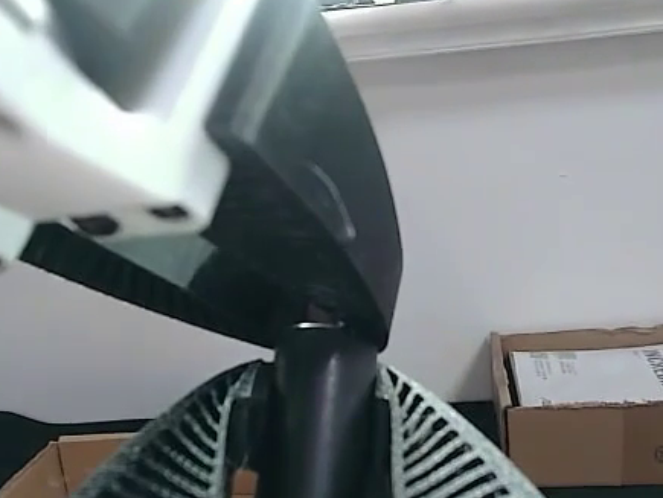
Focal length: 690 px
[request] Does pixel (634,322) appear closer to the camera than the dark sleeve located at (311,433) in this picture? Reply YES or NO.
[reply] NO
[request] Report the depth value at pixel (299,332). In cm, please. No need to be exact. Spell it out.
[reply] Thirteen centimetres
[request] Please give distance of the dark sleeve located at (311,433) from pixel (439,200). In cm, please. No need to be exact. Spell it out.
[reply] Thirty-eight centimetres
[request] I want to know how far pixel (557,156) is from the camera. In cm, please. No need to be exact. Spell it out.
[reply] Forty-six centimetres
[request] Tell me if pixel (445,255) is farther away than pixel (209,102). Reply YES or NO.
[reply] YES
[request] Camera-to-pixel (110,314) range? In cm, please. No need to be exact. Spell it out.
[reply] Fifty-three centimetres
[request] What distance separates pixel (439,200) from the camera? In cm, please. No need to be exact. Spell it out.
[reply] Forty-eight centimetres
